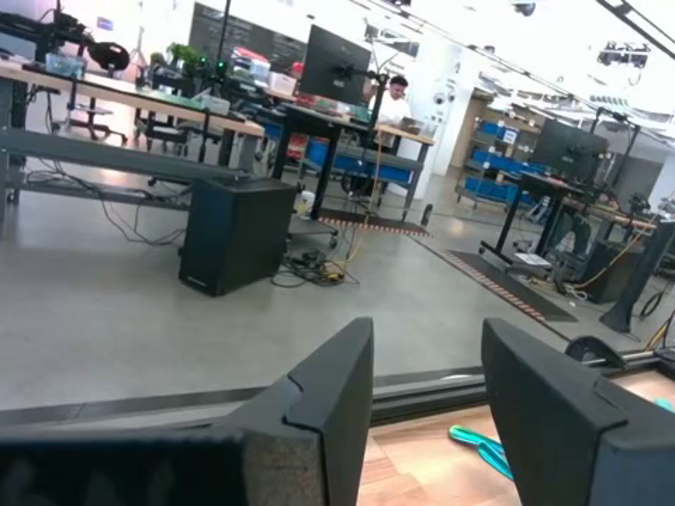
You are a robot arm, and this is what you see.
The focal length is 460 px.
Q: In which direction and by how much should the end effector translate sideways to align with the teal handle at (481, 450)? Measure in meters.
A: Right by 0.073 m
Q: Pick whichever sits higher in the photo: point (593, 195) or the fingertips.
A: Point (593, 195)
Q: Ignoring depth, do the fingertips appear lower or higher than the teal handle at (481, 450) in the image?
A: Higher
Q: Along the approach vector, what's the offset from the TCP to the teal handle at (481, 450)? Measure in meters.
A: 0.225 m
